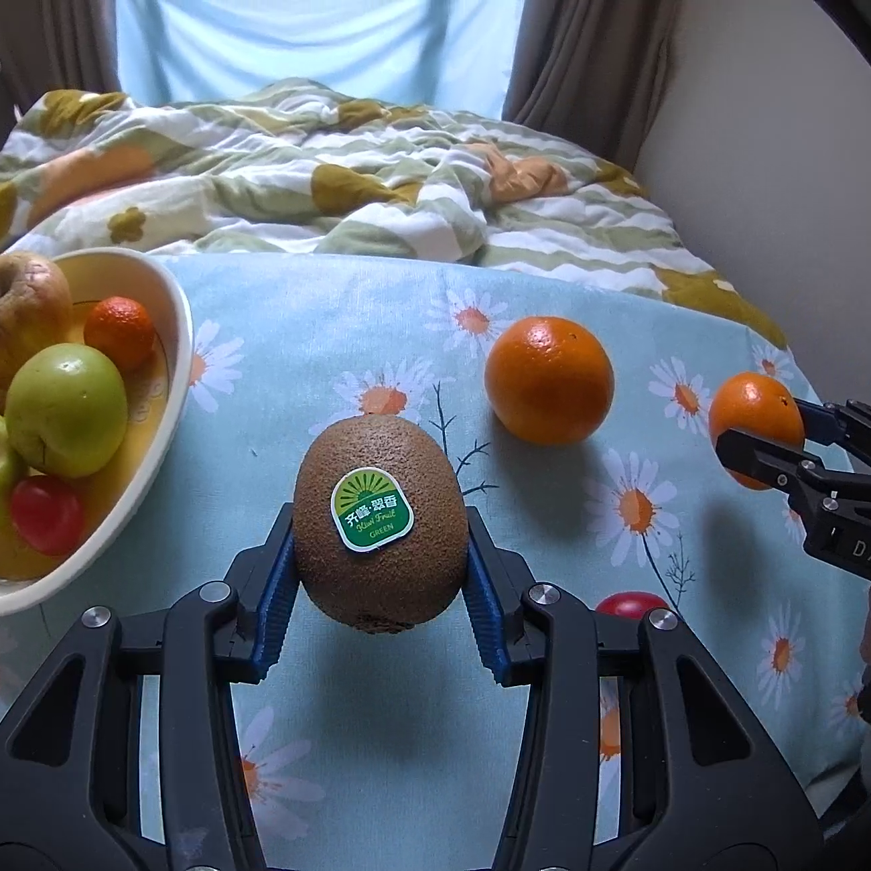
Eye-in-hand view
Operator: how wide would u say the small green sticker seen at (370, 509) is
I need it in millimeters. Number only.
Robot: 18
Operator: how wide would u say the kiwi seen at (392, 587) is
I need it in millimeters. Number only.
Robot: 45
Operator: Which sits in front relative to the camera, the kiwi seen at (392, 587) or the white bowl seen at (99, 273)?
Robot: kiwi
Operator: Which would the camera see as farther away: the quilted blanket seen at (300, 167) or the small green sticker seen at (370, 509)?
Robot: quilted blanket
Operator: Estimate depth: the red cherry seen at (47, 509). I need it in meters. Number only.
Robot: 0.112
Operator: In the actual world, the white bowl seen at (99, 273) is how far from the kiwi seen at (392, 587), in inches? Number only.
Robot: 8.8
